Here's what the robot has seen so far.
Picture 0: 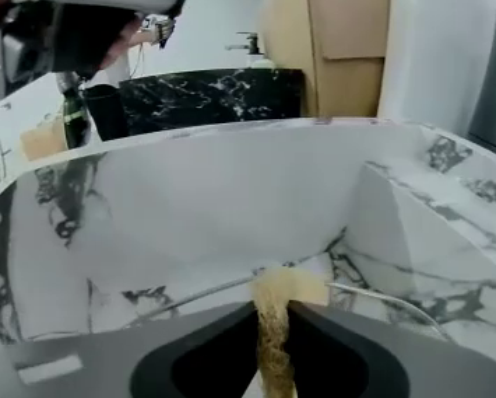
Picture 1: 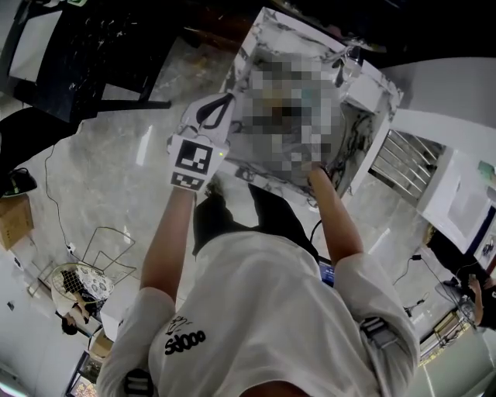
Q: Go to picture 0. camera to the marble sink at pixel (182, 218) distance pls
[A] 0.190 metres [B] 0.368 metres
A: A
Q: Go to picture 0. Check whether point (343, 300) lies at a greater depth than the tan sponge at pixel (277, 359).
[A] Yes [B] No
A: A
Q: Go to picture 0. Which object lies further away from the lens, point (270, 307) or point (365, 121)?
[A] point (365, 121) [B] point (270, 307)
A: A
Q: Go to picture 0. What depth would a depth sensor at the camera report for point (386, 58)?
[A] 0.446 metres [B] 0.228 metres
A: A
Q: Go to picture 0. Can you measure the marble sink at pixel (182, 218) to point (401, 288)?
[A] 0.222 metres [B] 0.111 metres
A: A
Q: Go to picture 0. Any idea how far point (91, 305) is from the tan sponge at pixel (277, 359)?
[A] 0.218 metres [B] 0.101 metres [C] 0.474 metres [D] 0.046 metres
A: A
